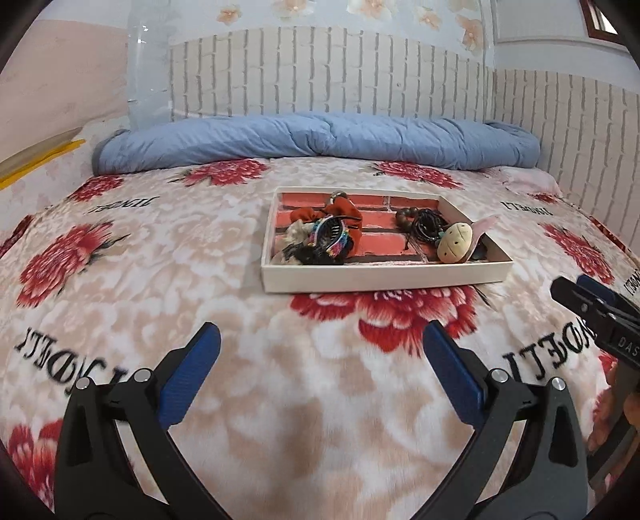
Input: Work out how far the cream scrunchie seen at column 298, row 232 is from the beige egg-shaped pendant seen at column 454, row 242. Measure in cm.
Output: 19.7 centimetres
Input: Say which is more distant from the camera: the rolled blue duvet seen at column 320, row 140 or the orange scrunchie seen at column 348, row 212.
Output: the rolled blue duvet
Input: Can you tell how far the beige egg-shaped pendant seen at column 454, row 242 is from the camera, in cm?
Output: 28.4 centimetres
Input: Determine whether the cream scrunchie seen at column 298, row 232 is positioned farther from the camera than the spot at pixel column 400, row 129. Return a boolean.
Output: false
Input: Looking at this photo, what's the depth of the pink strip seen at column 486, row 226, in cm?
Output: 28.7 centimetres
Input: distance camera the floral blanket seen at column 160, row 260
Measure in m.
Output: 0.285 metres
